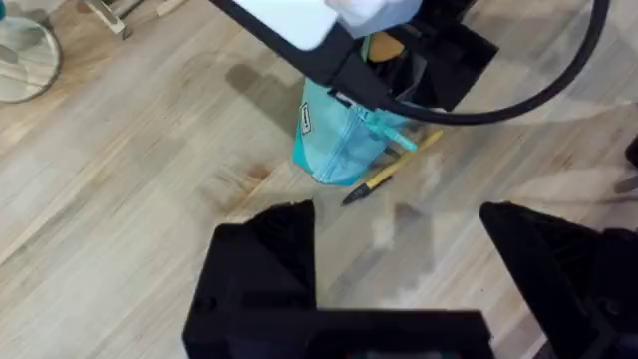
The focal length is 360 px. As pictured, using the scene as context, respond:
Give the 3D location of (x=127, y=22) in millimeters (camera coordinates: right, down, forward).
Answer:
(-225, -191, 432)

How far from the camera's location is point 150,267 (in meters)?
0.400

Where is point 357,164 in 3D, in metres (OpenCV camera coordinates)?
(0.043, -0.020, 0.381)

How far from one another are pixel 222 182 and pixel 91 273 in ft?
0.563

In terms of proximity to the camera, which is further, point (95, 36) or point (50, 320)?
point (95, 36)

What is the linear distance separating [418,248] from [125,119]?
0.369 m

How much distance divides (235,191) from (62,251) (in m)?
0.198

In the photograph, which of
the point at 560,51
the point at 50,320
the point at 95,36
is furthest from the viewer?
the point at 560,51

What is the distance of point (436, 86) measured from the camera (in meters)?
0.308

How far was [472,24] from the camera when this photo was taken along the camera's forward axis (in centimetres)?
45.5

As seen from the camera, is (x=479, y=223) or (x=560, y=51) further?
(x=560, y=51)

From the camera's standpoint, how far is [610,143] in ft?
1.466

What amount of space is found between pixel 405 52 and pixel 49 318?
19.07 inches

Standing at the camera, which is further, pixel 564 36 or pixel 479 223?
pixel 564 36

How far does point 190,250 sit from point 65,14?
1.042ft

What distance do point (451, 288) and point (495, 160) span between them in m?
0.162

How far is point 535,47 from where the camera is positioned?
0.456 m

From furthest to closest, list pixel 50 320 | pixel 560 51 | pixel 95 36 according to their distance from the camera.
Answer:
pixel 560 51
pixel 95 36
pixel 50 320

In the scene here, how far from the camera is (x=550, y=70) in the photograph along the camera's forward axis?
0.454 m

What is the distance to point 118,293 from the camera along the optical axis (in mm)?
395

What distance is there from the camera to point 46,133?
16.19 inches

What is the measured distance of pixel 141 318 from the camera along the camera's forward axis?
15.48 inches

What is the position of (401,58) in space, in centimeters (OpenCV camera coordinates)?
(9.5, -14.0, 40.7)
